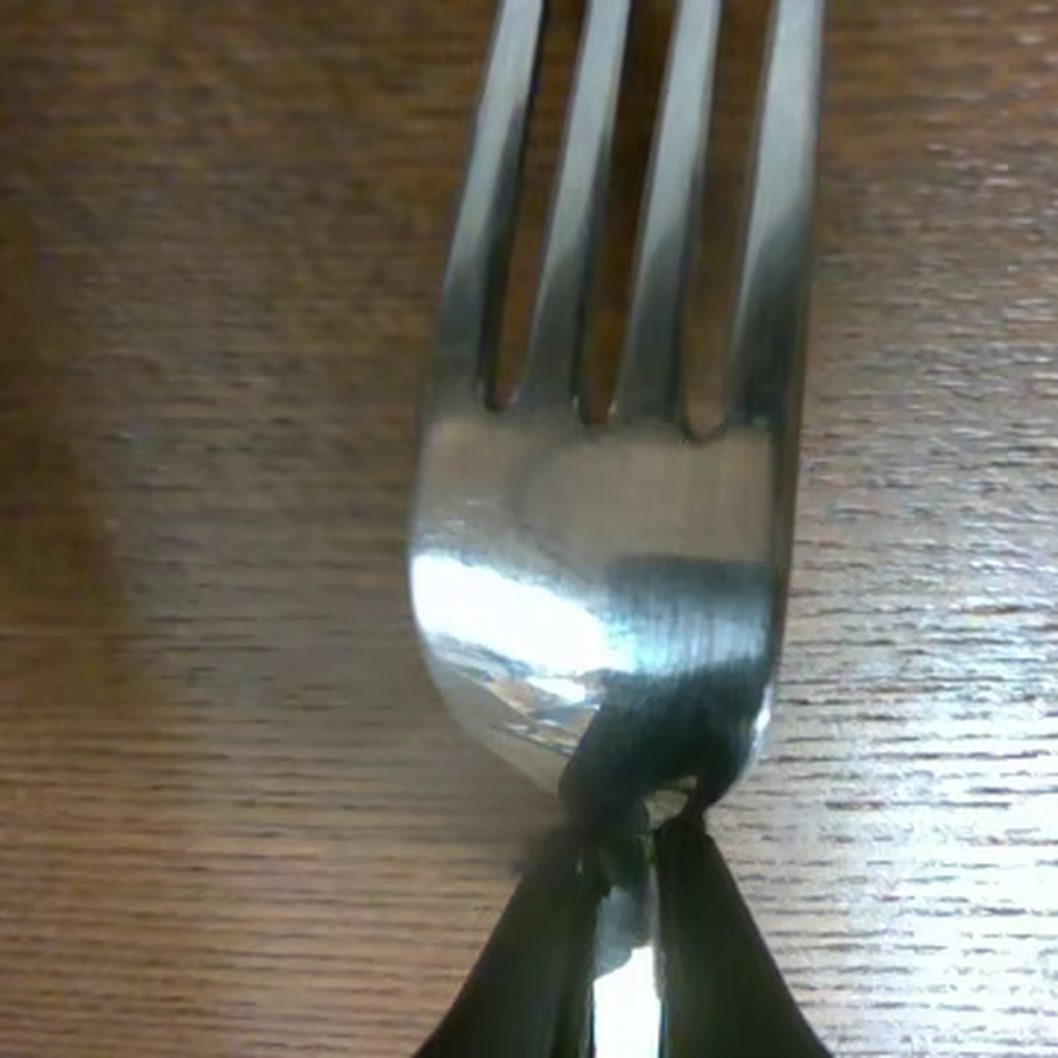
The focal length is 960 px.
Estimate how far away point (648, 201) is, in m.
0.07
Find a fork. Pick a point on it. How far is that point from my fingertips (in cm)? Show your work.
Where the fingertips would meet: at (621, 875), depth ~ 9.5 cm
Fork: at (603, 530), depth ~ 7.2 cm
Ahead = object depth - fingertip depth = 7.2 - 9.5 = -2.3 cm
Right of the fingertips ~ -0.1 cm
Down from the fingertips ~ -3.4 cm
Total distance = sqrt(ahead**2 + right**2 + down**2) = sqrt((-2.3)**2 + (-0.1)**2 + (-3.4)**2) = 4.1 cm
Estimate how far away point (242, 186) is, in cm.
7.0
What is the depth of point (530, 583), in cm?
7.3
